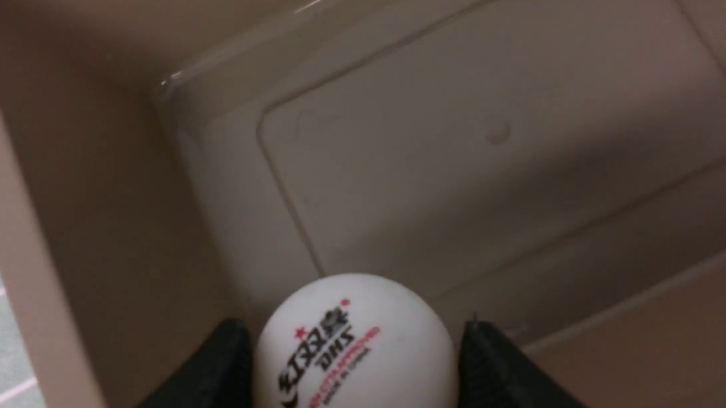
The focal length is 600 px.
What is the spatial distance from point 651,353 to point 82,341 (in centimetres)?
16.3

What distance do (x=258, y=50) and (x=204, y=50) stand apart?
0.022 metres

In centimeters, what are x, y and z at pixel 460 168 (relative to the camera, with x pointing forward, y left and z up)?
(23.9, -3.9, 1.4)

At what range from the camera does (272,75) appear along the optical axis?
252 millimetres

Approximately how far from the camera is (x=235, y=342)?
0.102 metres

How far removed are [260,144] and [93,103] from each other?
65mm

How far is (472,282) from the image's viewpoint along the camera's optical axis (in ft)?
0.754

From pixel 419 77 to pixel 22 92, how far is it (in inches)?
5.69

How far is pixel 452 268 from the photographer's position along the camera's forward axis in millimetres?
231

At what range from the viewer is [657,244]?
228 mm

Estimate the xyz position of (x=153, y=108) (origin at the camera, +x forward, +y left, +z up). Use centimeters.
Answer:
(24.9, 8.7, 4.0)

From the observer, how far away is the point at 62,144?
17.8 centimetres

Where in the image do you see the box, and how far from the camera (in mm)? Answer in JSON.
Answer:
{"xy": [82, 204], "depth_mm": 174}

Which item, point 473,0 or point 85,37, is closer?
point 85,37

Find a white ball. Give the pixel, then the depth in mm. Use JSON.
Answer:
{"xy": [355, 362], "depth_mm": 97}

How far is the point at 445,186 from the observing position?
9.37 inches

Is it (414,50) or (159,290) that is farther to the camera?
(414,50)

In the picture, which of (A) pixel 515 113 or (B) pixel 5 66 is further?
(A) pixel 515 113

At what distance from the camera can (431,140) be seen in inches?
9.53
